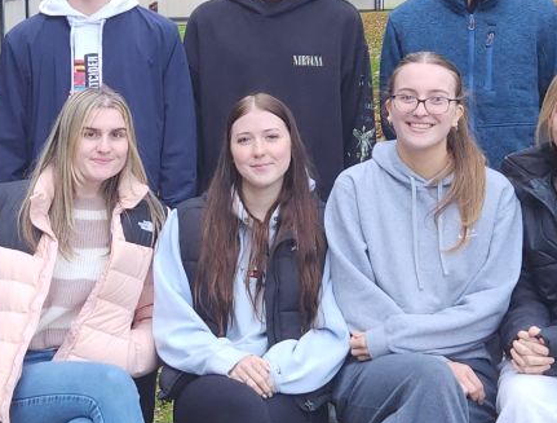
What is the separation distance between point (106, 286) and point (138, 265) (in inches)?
4.4

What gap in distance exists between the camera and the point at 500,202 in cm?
435

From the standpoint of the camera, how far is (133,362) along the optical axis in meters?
4.27

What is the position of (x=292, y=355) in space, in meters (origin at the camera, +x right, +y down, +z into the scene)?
(0.04, 0.40, 4.17)

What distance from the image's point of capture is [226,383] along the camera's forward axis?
4.01m

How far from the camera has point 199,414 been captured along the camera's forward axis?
13.2ft

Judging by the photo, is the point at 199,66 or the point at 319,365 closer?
the point at 319,365

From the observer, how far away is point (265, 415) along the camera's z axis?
12.9ft

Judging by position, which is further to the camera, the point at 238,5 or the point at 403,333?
the point at 238,5

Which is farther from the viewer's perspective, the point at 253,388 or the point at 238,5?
the point at 238,5

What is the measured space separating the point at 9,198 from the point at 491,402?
1.50 metres

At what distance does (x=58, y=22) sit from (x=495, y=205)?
1.61 metres

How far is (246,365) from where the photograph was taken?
13.5 ft

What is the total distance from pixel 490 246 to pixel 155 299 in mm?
964

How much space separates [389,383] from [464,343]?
12.9 inches

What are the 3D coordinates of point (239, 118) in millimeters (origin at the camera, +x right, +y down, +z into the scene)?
(-111, -266, 4305)

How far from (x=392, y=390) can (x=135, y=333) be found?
2.55 ft

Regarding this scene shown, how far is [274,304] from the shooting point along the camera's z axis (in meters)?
4.27

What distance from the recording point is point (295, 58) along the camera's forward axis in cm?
495

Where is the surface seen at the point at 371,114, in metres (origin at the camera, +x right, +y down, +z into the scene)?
(0.31, -0.33, 5.10)

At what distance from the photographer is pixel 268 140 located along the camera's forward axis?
4.26m
